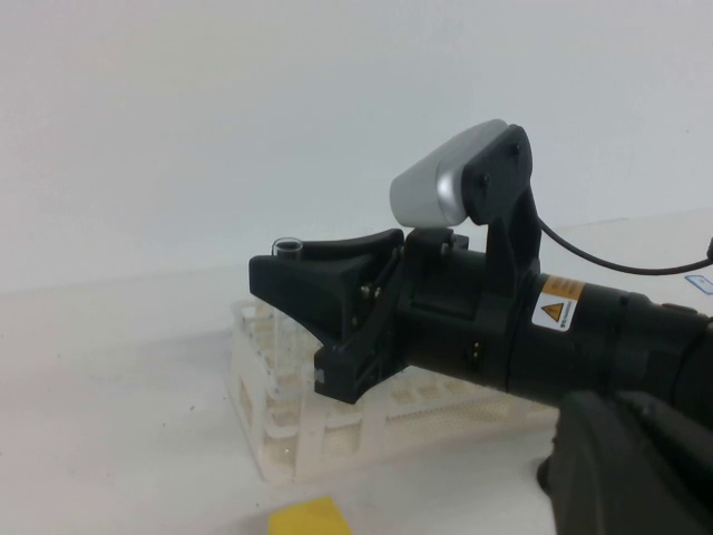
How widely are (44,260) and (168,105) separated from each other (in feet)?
0.54

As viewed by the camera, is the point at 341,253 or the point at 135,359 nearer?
the point at 341,253

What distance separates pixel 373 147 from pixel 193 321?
228 mm

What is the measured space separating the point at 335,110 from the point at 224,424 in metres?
0.29

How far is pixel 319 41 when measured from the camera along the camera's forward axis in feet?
1.86

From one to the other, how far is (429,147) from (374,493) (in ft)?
1.16

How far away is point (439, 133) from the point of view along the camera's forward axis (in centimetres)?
64.4

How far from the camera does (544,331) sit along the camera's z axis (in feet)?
0.98

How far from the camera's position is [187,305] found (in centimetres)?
57.9

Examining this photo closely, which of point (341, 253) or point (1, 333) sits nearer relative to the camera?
point (341, 253)

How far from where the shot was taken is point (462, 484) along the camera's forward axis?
0.42m

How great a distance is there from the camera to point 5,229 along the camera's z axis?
1.784 feet

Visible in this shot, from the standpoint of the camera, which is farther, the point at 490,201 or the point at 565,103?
the point at 565,103

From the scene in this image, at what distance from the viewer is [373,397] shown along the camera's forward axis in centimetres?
40.5

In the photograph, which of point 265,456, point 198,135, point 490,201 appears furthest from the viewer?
point 198,135

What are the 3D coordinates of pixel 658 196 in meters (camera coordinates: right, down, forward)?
(0.343, -0.090, 0.783)

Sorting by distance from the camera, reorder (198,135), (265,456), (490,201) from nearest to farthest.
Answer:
(490,201) → (265,456) → (198,135)

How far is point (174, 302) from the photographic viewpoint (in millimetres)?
583

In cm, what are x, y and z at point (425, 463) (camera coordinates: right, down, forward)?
(4.2, 12.0, 43.1)

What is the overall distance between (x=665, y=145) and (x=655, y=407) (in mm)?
724

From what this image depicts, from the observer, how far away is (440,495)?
16.11 inches

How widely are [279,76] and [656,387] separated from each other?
0.41 m

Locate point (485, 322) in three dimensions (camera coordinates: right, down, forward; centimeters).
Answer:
(5.7, 2.2, 30.6)
